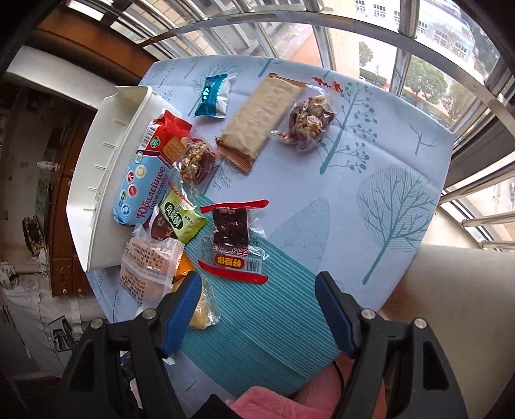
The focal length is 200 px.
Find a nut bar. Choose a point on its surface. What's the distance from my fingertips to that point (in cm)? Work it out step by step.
Where the fingertips would meet: at (259, 276), depth ≈ 12.9 cm
Nut bar: at (231, 226), depth ≈ 20.2 cm
Forward = object depth - fingertip depth = 20.2 - 12.9 = 7.3 cm
Right of the fingertips ≈ -2.8 cm
Down from the fingertips ≈ -3.2 cm
Total distance = √(forward² + right² + down²) = √(7.3² + (-2.8)² + (-3.2)²) = 8.4 cm
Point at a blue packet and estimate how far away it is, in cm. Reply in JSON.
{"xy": [215, 92], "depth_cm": 22.4}
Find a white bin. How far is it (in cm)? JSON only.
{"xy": [124, 115], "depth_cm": 33.7}
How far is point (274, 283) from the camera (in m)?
0.202
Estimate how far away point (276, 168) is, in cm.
20.8
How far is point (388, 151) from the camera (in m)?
0.162
